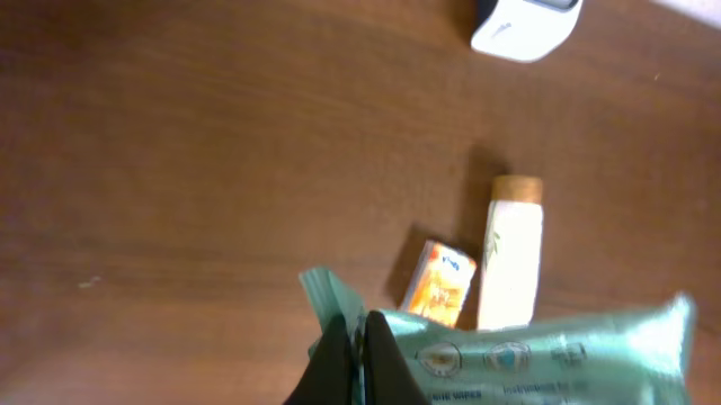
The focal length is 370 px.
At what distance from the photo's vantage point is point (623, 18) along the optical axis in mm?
467

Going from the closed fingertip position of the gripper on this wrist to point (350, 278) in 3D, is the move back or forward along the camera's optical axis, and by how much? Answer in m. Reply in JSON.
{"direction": "forward", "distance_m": 0.255}

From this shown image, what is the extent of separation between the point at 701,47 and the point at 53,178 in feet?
2.546

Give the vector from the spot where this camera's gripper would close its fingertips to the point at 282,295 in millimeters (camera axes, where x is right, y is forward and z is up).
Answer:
(-71, 236, -50)

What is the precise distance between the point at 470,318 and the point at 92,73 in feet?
1.358

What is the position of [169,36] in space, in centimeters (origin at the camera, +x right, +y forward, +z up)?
(-16.4, 31.1, 14.3)

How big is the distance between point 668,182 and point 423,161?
0.361 metres

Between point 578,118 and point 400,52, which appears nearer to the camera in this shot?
point 400,52

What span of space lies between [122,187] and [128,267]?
6.6cm

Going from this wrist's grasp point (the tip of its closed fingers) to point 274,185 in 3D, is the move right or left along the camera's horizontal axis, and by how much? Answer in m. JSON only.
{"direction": "left", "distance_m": 0.078}

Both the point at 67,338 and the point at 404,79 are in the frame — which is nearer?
the point at 67,338

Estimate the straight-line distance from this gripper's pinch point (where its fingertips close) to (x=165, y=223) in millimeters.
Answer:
266

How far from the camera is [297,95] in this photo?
13.44 inches

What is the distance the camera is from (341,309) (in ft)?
0.259

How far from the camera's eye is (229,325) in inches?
12.48

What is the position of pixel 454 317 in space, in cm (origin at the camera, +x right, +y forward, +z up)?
(9.1, 35.6, -11.2)

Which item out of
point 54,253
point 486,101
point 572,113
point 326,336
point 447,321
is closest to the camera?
point 326,336

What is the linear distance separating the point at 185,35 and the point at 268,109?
0.093 meters

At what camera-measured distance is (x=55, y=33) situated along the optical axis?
0.940ft

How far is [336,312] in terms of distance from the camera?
8.3 cm

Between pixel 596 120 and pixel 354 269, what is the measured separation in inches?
13.91

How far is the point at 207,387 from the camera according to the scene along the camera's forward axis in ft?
1.018

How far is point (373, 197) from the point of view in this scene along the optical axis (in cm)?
36.0

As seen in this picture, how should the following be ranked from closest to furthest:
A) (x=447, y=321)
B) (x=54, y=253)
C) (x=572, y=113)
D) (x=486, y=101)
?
(x=54, y=253)
(x=447, y=321)
(x=486, y=101)
(x=572, y=113)

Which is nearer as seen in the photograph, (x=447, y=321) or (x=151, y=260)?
(x=151, y=260)

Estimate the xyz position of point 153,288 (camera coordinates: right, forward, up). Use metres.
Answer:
(-0.172, 0.301, -0.071)

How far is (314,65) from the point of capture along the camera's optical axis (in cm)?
34.7
